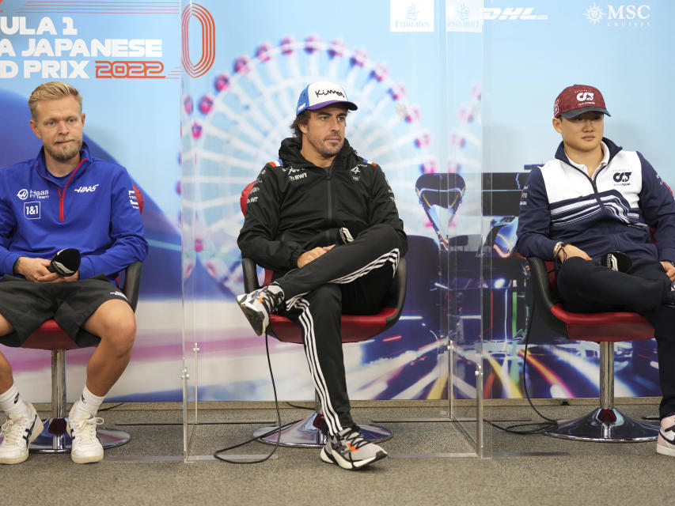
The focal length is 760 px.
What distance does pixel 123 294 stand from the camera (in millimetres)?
2693

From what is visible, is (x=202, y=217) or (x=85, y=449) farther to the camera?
(x=202, y=217)

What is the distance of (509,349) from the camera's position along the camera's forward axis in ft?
11.2

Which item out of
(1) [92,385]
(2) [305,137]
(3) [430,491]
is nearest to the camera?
(3) [430,491]

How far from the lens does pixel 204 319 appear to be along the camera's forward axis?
11.2 feet

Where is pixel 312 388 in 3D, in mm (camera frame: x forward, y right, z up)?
(3423, -110, -608)

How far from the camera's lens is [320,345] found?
8.12 feet

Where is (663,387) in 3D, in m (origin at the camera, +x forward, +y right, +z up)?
(2.57, 1.09, -0.45)

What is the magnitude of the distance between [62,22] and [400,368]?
2.16 m

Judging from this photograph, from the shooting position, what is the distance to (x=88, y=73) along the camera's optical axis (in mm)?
3377

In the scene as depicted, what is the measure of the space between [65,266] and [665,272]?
2138 mm

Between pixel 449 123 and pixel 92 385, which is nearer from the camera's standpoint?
pixel 92 385

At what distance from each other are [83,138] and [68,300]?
40.5 inches

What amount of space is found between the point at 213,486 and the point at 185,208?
86cm

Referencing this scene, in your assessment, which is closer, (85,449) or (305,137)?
(85,449)

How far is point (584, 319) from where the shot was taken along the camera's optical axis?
2.66 metres

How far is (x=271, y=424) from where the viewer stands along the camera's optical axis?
10.1 feet

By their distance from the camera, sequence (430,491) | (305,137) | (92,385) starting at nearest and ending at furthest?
(430,491)
(92,385)
(305,137)

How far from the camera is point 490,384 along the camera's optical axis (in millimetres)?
2727

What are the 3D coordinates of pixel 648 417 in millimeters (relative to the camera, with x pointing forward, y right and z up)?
(3176, 1286, -679)

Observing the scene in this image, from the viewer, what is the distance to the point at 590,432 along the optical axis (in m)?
2.79

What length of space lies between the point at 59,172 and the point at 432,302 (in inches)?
65.9

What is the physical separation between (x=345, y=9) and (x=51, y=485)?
2279 millimetres
